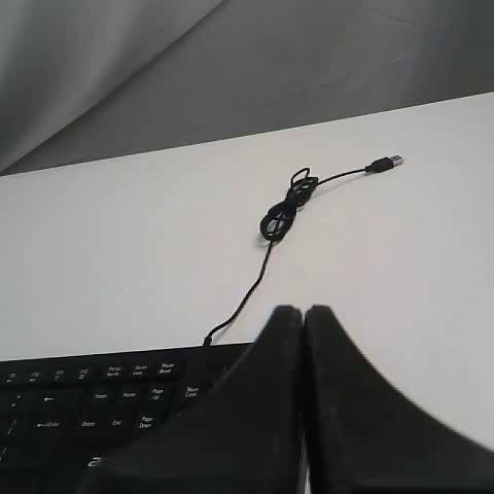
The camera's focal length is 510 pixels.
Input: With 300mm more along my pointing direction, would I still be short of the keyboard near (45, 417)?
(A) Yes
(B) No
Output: B
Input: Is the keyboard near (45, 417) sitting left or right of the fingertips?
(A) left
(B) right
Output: A
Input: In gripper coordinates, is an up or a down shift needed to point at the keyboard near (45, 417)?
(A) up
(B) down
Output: B
